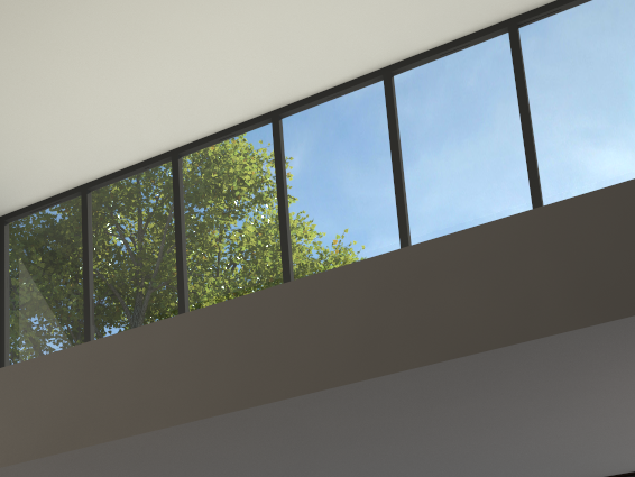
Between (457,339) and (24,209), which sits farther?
(24,209)

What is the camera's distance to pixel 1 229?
8409mm

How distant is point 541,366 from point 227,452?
1.53 meters

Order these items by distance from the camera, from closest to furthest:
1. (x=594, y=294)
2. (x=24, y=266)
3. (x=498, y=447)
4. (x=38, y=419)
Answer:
(x=594, y=294) < (x=38, y=419) < (x=498, y=447) < (x=24, y=266)

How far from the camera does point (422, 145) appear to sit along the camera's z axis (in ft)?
22.7

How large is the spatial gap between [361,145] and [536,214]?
3.49 metres

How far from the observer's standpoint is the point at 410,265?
388 cm

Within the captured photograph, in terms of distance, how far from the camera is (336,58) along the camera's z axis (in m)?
7.18

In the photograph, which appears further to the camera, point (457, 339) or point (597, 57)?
point (597, 57)

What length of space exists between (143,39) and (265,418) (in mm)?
3533

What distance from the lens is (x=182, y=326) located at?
425 cm

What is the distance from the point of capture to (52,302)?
7.87 metres

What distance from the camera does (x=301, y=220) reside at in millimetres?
7119

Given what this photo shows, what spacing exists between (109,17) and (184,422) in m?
3.41

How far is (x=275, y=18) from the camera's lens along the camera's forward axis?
6.80 m

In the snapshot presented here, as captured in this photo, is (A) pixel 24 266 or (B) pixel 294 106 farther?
(A) pixel 24 266

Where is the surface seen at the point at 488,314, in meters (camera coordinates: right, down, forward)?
(0.63, 0.28, 3.65)

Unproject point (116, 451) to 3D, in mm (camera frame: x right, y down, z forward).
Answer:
(-915, 937, 4301)

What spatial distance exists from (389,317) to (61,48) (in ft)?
12.8

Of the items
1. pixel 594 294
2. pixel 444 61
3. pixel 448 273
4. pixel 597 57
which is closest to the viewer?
pixel 594 294

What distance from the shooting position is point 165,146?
785 cm

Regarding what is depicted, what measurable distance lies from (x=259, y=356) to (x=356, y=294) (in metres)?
0.47

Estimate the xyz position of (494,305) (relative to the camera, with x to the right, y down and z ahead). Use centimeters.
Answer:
(65, 25, 366)
